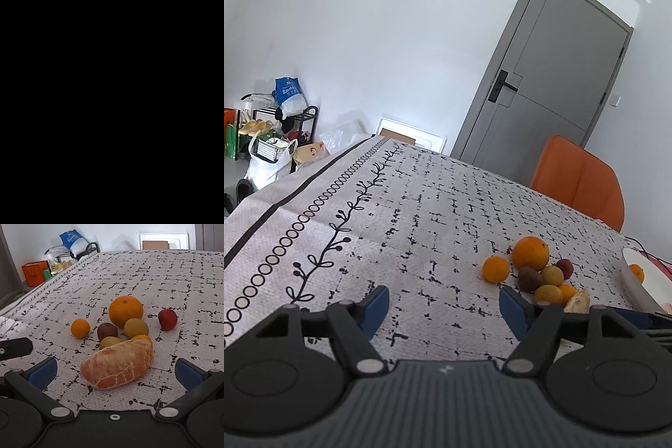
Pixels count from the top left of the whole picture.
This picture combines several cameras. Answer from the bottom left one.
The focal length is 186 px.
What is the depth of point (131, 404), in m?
0.146
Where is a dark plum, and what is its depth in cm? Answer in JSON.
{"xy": [107, 331], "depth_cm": 20.8}
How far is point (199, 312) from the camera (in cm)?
22.6
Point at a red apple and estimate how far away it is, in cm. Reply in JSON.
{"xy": [168, 319], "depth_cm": 20.7}
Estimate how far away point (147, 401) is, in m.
0.146
